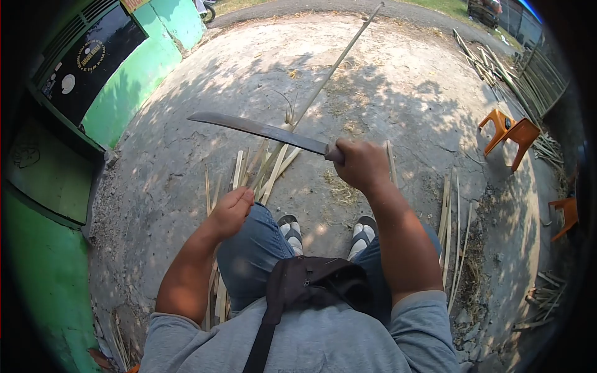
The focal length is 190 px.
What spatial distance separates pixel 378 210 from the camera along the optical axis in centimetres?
31.7

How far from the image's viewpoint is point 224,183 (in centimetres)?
89.6

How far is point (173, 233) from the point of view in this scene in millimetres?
807

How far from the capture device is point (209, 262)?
0.30 m

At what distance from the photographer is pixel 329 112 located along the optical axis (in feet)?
3.29

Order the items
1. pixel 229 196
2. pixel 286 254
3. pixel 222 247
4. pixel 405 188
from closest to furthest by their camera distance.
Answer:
1. pixel 229 196
2. pixel 222 247
3. pixel 286 254
4. pixel 405 188

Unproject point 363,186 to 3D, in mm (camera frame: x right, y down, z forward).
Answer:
(113, -6, 328)

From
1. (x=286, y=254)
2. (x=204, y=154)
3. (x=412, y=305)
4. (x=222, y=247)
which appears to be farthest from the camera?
(x=204, y=154)

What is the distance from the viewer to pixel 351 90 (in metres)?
1.05

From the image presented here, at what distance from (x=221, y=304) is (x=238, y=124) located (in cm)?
73.3

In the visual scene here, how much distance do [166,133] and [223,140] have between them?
543 millimetres

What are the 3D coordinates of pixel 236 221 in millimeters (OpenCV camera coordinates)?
(-106, 53, 307)

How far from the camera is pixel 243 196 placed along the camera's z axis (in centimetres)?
33.7

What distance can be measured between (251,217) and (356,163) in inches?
10.23

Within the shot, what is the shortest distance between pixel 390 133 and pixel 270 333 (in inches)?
39.41

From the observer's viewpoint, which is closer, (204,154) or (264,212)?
(264,212)

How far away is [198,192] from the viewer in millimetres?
894

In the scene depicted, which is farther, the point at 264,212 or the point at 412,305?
the point at 264,212

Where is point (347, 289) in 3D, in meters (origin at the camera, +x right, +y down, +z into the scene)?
(0.093, 0.192, 0.327)

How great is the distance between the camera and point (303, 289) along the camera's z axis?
0.29 metres

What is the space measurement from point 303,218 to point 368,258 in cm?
42.9

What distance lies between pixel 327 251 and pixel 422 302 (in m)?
0.55

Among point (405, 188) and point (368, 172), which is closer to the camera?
point (368, 172)
